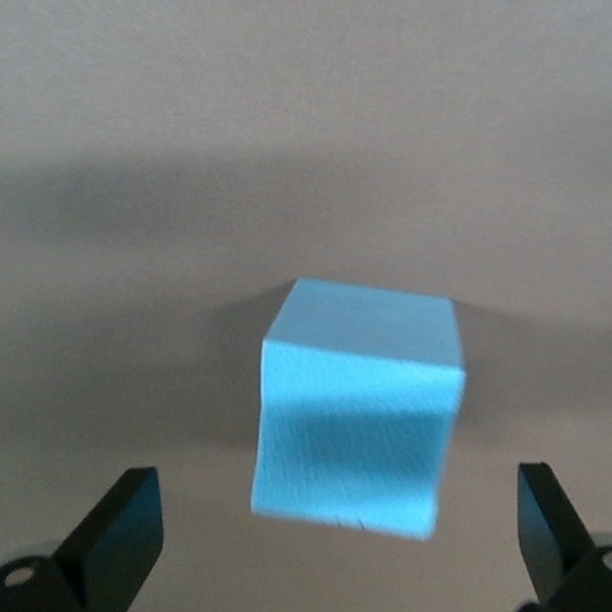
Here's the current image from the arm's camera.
the blue block located at [357, 411] sideways distance from gripper (centimeters; positive means right): 0.4
Vertical direction from the gripper's centerline to the blue block located at [357, 411] in wrist view: up
the blue block located at [357, 411] z-depth (centimeters): 16.7
